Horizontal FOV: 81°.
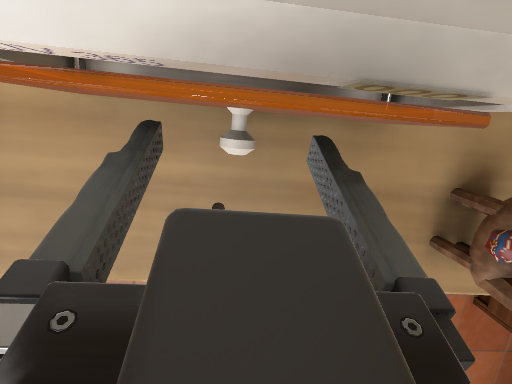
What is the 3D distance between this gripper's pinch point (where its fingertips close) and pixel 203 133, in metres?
0.105

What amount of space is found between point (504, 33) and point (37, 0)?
131mm

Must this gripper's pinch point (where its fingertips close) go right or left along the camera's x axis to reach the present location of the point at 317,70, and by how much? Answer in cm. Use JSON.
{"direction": "right", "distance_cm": 3.0}

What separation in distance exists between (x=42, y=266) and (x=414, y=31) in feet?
0.384

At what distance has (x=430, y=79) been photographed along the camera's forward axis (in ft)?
0.331

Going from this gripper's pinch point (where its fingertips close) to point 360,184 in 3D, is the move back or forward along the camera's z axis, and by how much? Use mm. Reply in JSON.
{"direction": "back", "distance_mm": 40}

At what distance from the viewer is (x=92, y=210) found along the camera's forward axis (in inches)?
3.67

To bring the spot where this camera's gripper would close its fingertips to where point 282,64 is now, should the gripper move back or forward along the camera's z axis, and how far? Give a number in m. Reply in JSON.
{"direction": "back", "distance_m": 0.070}

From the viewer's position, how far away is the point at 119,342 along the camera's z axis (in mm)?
52

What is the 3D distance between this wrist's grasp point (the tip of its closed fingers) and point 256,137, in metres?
0.103

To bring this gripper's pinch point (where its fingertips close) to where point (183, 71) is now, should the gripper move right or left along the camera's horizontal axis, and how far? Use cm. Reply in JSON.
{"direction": "left", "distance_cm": 4.6}

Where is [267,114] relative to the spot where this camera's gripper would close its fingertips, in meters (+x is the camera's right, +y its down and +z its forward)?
(0.020, -0.040, 0.096)

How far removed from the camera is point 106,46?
9.1 centimetres

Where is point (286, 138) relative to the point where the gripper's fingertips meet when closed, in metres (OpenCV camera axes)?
(0.037, -0.020, 0.103)

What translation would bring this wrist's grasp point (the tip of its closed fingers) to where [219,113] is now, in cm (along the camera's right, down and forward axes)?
(-2.1, -4.0, 9.3)

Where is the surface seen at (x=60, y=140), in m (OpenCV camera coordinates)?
(-0.165, -0.044, 0.253)

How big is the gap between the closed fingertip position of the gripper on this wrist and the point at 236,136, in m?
0.041

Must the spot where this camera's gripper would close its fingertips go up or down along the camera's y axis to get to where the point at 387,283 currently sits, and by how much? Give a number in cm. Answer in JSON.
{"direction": "down", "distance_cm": 5.3}

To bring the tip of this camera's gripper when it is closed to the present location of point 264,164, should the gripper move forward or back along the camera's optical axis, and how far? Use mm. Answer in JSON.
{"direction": "forward", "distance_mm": 107}

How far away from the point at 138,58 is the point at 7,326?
0.082m
